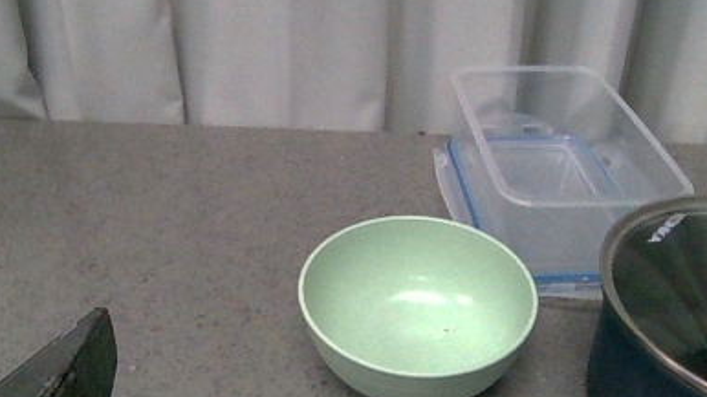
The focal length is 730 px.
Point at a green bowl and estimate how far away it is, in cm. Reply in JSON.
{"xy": [416, 304], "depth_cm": 47.5}
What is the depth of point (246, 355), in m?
0.450
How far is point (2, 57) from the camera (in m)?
0.678
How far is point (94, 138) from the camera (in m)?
0.693
